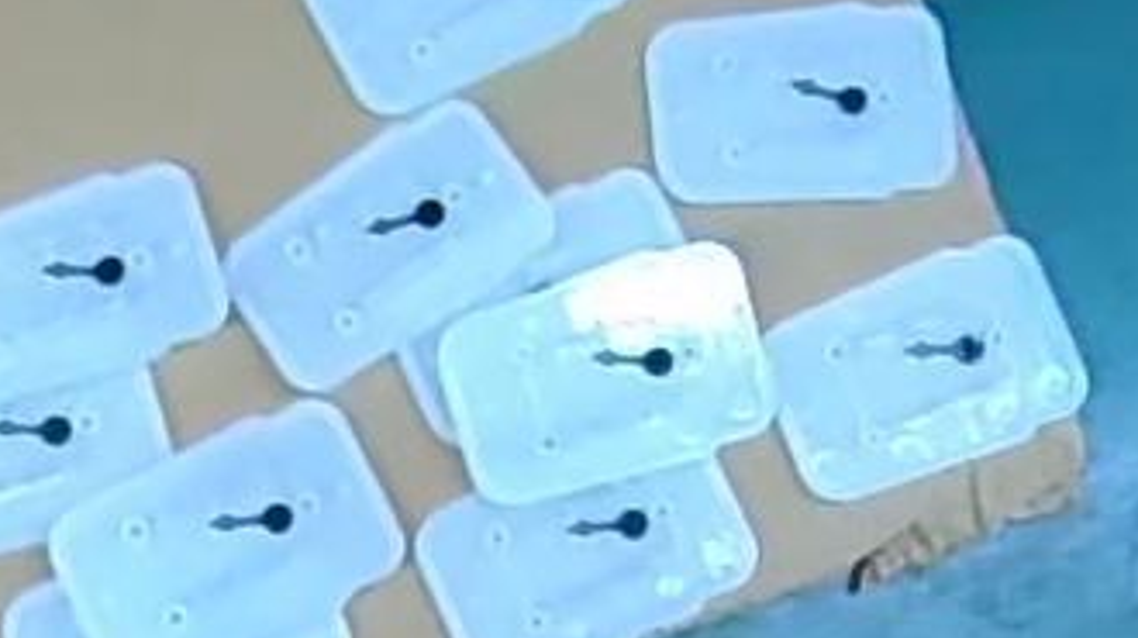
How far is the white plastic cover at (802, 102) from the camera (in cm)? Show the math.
Endpoints: (650, 124), (954, 90)
Physical span ≈ 7.1 cm
Span in pixels = sqrt((954 - 650)^2 + (124 - 90)^2) = 306 px
Focal length ≈ 1990 px
Depth = focal length * physical span / span in pixels = 1990 * 7.1 / 306 = 46.2 cm
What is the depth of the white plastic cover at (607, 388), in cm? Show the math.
Endpoints: (449, 415), (760, 331)
Physical span ≈ 7.3 cm
Span in pixels = sqrt((760 - 449)^2 + (415 - 331)^2) = 322 px
Depth = focal length * physical span / span in pixels = 1990 * 7.3 / 322 = 45.1 cm
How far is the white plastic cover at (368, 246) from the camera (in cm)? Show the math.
Endpoints: (254, 336), (513, 150)
Physical span ≈ 7.2 cm
Span in pixels = sqrt((513 - 254)^2 + (336 - 150)^2) = 319 px
Depth = focal length * physical span / span in pixels = 1990 * 7.2 / 319 = 44.9 cm
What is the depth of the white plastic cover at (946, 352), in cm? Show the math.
Endpoints: (782, 432), (1062, 311)
Physical span ≈ 7.0 cm
Span in pixels = sqrt((1062 - 782)^2 + (432 - 311)^2) = 305 px
Depth = focal length * physical span / span in pixels = 1990 * 7.0 / 305 = 45.7 cm
